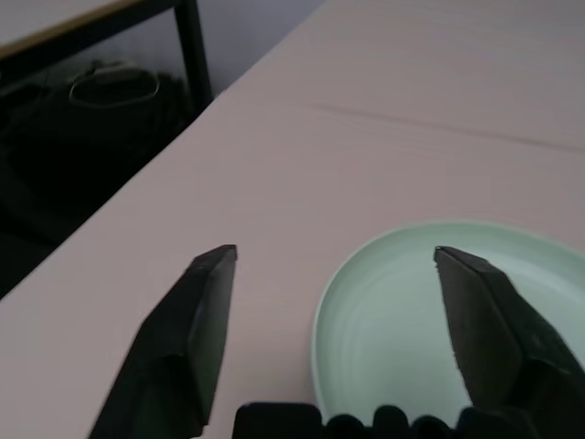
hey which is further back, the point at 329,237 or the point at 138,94 The point at 138,94.
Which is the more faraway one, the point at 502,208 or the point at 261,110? The point at 261,110.
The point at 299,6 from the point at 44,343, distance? 1406 mm.
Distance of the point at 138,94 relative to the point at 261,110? 1379 mm.
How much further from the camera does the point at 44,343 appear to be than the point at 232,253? 117 mm.
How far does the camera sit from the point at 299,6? 1363 mm.
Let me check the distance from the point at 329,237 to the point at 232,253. 176 mm.
